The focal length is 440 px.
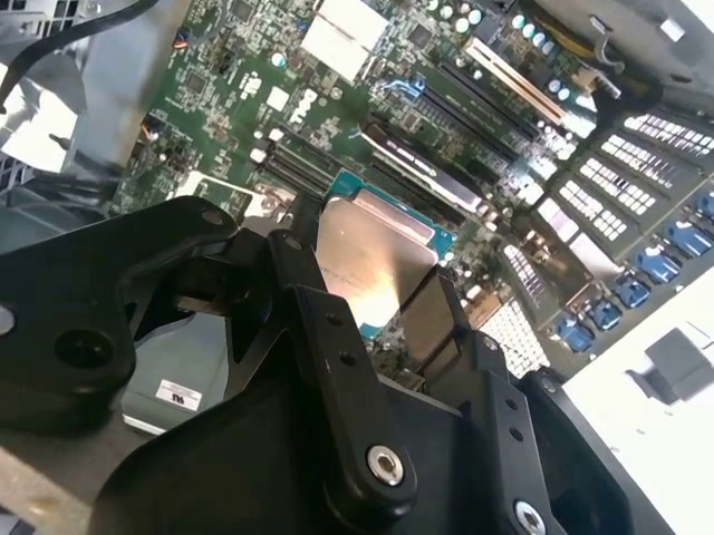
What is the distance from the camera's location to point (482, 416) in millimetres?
86

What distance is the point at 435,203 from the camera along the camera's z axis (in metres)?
0.35

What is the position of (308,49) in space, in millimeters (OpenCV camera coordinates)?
(-32, -146, 294)

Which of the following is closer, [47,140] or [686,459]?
[47,140]

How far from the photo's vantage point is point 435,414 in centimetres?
8.7

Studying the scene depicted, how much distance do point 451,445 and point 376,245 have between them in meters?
0.07

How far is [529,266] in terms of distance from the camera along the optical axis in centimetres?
32.3

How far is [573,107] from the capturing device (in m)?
0.31

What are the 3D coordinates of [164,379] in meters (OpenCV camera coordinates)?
(-0.139, 0.082, 0.318)

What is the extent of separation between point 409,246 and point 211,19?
0.799 ft

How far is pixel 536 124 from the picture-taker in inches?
12.44

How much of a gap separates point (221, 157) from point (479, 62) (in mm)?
199

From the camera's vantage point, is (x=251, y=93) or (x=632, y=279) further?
(x=251, y=93)

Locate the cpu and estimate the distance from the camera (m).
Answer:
(368, 251), 0.143 m

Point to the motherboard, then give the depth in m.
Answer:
[357, 67], 0.300 m

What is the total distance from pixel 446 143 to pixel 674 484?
1.955ft

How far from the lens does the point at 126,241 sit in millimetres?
84

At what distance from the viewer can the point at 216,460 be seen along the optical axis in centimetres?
6.0

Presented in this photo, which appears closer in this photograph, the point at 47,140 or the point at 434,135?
the point at 47,140
